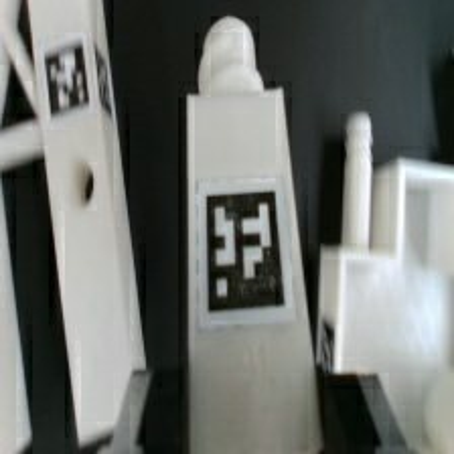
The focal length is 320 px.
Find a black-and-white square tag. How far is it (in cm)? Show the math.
Location: (65, 67)
Endpoints: (45, 80), (85, 75)
Apparent size = √((85 − 45)² + (80 − 75)²) = 40 px
True size ≈ 2.0 cm
Distance = focal length × true size ÷ apparent size = 320 × 2.0 ÷ 40 = 16.0 cm
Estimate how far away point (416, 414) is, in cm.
20.2
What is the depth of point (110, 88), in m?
0.191
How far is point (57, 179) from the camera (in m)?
0.163
